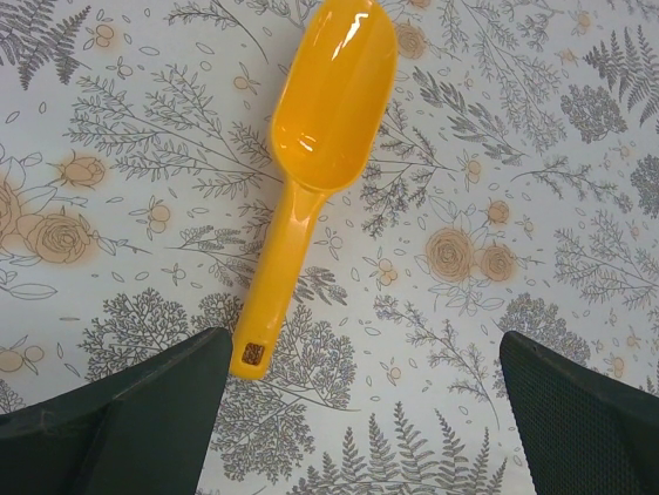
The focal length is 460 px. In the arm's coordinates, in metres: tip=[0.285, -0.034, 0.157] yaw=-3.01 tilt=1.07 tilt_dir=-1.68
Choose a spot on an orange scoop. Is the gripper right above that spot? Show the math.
Orange scoop: at (337, 90)
Going straight down, the gripper lands at: (273, 346)
Gap right in the image ≈ 0.021 m
Gap up in the image ≈ 0.143 m
Image right, in the arm's axes = (cos(yaw), sin(yaw)) = (cos(-3.01), sin(-3.01)) = (-0.991, -0.131)
Image up, in the arm's axes = (-sin(yaw), cos(yaw)) = (0.131, -0.991)
Move = gap right × image right + gap up × image up = 0.021 × (-0.991, -0.131) + 0.143 × (0.131, -0.991) = (-0.002, -0.144) m
New position = tip + move = (0.285, -0.034) + (-0.002, -0.144) = (0.283, -0.178) m
Length of the move = √((-0.002)² + (-0.144)²) = 0.144 m
Lined up (within 0.02 m)? 0.144 ≥ 0.02, so no
